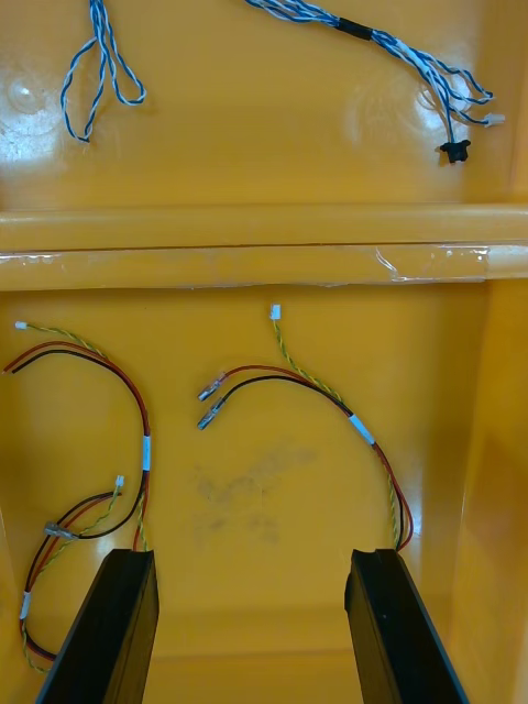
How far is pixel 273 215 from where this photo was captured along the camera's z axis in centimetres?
17.4

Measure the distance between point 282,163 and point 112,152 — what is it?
8.8cm

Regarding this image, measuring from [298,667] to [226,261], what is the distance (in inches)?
11.73

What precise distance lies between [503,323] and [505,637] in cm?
18.3

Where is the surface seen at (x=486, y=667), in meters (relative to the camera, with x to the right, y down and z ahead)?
(0.146, 0.199, 0.271)

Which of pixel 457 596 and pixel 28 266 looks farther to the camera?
pixel 457 596

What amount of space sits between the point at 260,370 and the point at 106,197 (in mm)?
127

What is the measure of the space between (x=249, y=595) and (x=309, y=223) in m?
0.254

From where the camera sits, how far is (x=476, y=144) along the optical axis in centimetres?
22.9

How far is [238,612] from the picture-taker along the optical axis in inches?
11.87

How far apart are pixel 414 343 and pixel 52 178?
0.220 metres

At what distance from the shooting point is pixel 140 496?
10.75 inches

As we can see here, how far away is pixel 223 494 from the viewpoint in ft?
0.909

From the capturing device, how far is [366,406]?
0.266 m

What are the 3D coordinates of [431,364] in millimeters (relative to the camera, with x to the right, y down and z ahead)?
(107, 8, 261)

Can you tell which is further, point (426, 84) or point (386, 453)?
point (386, 453)

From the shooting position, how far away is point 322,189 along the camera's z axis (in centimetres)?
23.2

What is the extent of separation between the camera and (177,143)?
22.3 cm

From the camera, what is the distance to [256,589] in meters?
0.297

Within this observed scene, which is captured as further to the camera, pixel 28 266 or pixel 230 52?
pixel 230 52

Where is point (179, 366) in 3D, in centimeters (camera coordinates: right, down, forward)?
(-4.3, 0.9, 25.4)

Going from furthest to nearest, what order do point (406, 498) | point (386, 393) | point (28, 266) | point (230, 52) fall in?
point (406, 498)
point (386, 393)
point (230, 52)
point (28, 266)

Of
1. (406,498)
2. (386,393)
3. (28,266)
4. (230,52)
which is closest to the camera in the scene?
(28,266)
